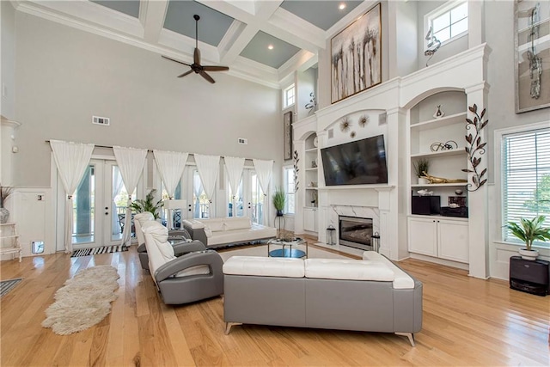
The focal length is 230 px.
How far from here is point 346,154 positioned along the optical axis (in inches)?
232

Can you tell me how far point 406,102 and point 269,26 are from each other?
383 centimetres

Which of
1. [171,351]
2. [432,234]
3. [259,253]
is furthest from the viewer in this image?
[259,253]

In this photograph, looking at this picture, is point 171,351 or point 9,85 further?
point 9,85

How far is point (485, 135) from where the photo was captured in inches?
161

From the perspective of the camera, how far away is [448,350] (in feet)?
7.13

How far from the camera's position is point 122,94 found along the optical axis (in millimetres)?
6508

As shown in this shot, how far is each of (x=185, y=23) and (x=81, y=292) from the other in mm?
6701

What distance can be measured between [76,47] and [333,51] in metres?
6.70

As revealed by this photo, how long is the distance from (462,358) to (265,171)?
7.39m

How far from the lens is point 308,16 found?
20.0 feet

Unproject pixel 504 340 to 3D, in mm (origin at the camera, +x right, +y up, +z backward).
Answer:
(2248, -1543, -2303)

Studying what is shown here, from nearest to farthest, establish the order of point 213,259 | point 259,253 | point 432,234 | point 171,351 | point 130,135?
point 171,351 → point 213,259 → point 432,234 → point 259,253 → point 130,135

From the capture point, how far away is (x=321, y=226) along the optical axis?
22.3ft

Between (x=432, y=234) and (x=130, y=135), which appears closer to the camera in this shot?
(x=432, y=234)

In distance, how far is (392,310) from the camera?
2154 mm

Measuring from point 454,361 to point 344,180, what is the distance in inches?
172

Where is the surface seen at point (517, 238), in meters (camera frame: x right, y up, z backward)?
(4.00, -0.91, -3.87)

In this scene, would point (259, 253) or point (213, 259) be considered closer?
point (213, 259)

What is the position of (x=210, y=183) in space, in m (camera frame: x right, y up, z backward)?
(-2.10, 0.00, -7.71)

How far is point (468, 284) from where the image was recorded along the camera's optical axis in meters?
3.72

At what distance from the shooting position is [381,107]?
5297 mm

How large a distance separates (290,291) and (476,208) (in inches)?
151
